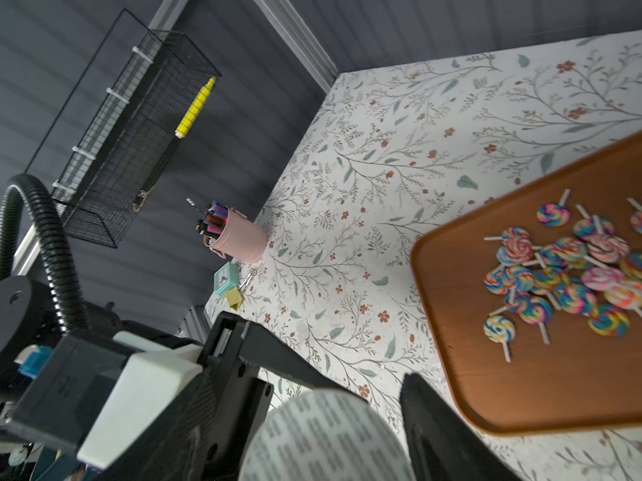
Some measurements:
Prompt: How far off is point [96, 347] from whoever took this picture? Use a full sentence.
Response: As far as I can tell, point [96, 347] is 3.5 in from the camera.

Prompt: So how far away from us is point [100, 141] in this picture? Use a full sentence.
Response: The range from the camera to point [100, 141] is 20.1 in.

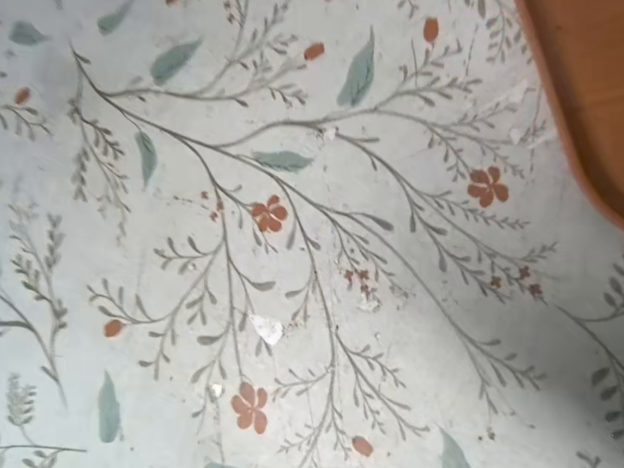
Prompt: How far off is point [277, 35] from whoever took this picture? Use a full sentence.
Response: As far as I can tell, point [277, 35] is 8.6 in from the camera.

Prompt: So how far away from us is point [238, 311] in this picture? Use a full sentence.
Response: The range from the camera to point [238, 311] is 8.3 in.

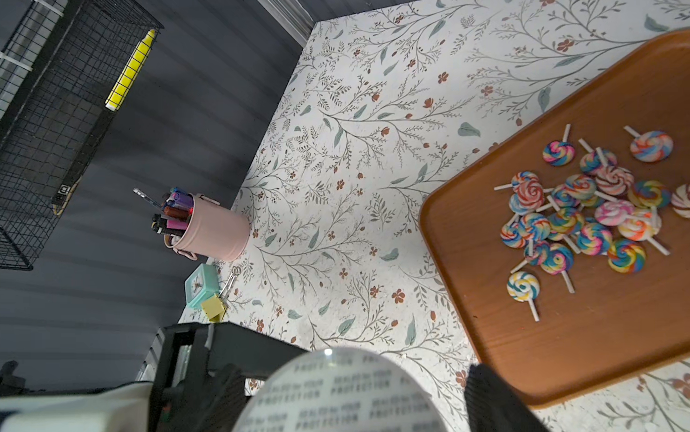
Prompt: How far off is point [10, 38] from whoever took this picture? Use a full sentence.
Response: As far as I can tell, point [10, 38] is 17.5 in from the camera.

Prompt: So how far away from us is point [264, 191] in this picture? Use a full sentence.
Response: The range from the camera to point [264, 191] is 24.7 in.

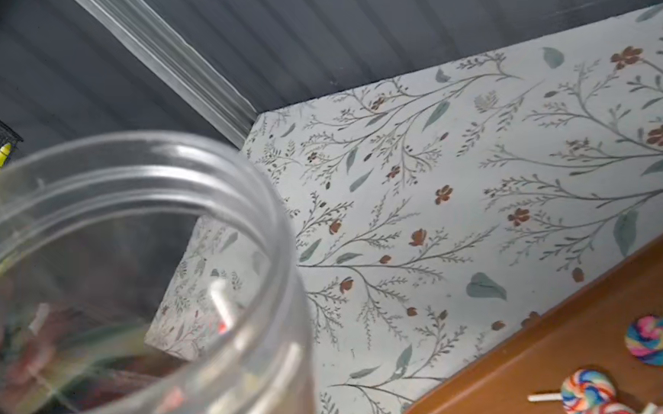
Prompt: How far off is point [534, 168] from whoever took this picture? Use a full sentence.
Response: As far as I can tell, point [534, 168] is 15.6 in from the camera.

Prompt: So how far away from us is point [522, 236] in this picture? Use a full sentence.
Response: The range from the camera to point [522, 236] is 14.5 in.

